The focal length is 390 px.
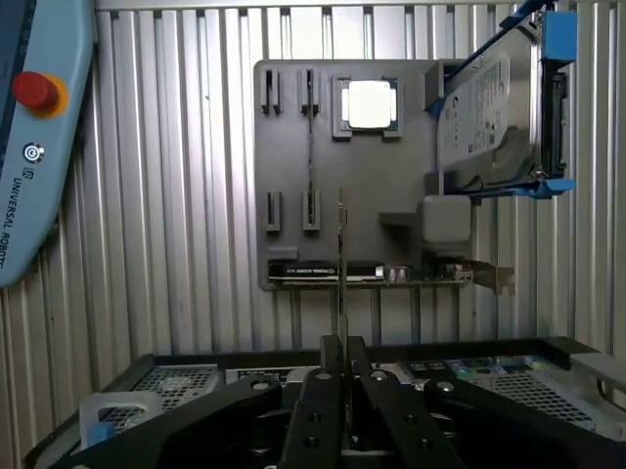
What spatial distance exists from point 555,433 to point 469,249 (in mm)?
316

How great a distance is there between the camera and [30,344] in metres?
0.374

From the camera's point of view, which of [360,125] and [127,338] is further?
[127,338]

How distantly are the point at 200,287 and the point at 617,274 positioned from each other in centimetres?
42.0

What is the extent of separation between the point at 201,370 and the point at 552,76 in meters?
0.353

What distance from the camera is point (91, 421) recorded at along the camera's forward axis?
0.738 ft

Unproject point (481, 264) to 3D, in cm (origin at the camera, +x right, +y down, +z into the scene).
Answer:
(12.1, 1.8, 27.4)

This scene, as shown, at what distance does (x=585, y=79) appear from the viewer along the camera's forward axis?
0.377 meters

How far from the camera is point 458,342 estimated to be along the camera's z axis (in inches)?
14.63

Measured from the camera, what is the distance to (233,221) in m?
0.373

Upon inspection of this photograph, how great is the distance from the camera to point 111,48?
359 mm

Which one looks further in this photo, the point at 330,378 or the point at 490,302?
the point at 490,302

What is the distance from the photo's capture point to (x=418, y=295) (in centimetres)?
38.1

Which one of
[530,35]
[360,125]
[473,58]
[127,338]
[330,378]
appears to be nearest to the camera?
[330,378]

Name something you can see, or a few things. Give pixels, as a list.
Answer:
- ram (343, 256)

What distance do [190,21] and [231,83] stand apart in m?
0.070

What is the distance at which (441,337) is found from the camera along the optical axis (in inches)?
15.05

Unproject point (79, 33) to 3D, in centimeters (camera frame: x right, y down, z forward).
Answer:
(-19.6, -17.3, 32.1)
